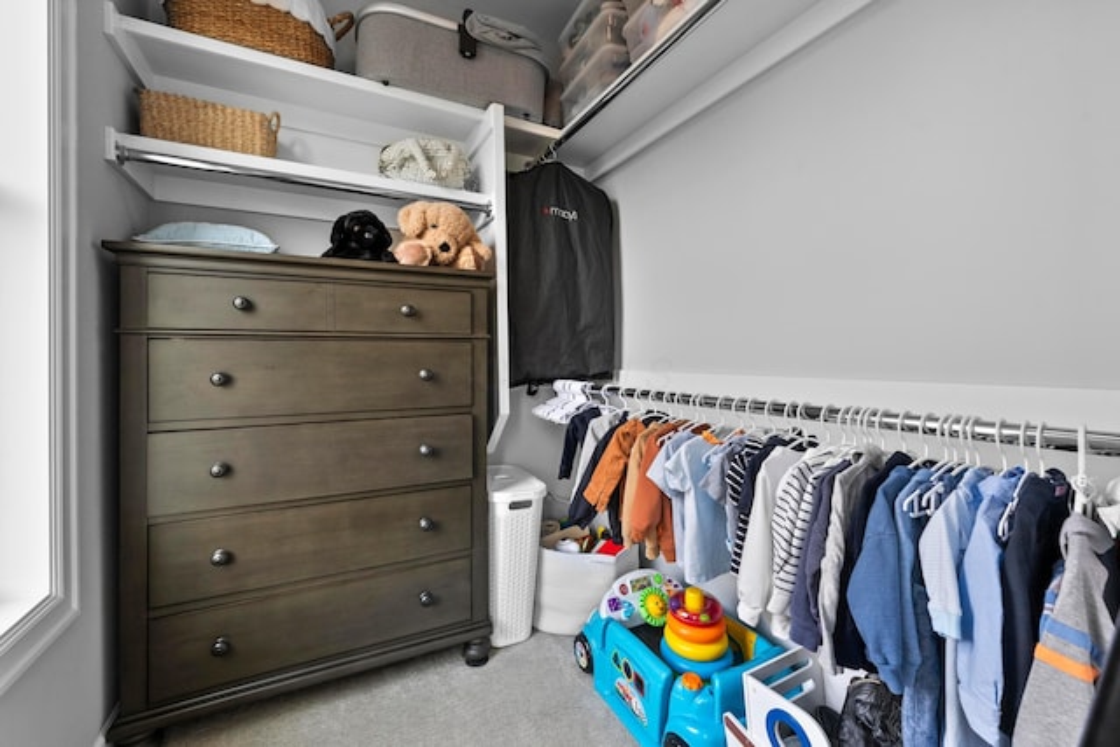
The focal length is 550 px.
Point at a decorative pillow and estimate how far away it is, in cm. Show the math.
Position in the image: (210, 237)
Endpoints: (133, 237), (279, 247)
Apparent size = √((279 − 133)² + (247 − 237)²) = 146 px
Physical size ≈ 41.0 cm
Distance from the camera = focal length × physical size ÷ apparent size = 550 × 41.0 ÷ 146 = 154.5 cm
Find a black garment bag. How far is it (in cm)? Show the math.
Position in the image: (559, 277)
Endpoints: (555, 161), (562, 376)
Apparent size = √((562 − 555)² + (376 − 161)²) = 215 px
Physical size ≈ 80.8 cm
Distance from the camera = focal length × physical size ÷ apparent size = 550 × 80.8 ÷ 215 = 206.7 cm
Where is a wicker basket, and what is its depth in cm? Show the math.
Position in the image: (207, 123)
Endpoints: (140, 111), (275, 137)
Apparent size = √((275 − 140)² + (137 − 111)²) = 137 px
Physical size ≈ 39.7 cm
Distance from the camera = focal length × physical size ÷ apparent size = 550 × 39.7 ÷ 137 = 159.4 cm
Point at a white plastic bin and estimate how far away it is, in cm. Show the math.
Position in the image: (513, 550)
Endpoints: (511, 644), (513, 466)
Apparent size = √((513 − 511)² + (644 − 466)²) = 178 px
Physical size ≈ 60.3 cm
Distance from the camera = focal length × physical size ÷ apparent size = 550 × 60.3 ÷ 178 = 186.3 cm
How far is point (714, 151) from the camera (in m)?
1.723
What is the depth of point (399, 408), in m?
1.654
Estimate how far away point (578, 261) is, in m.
2.093
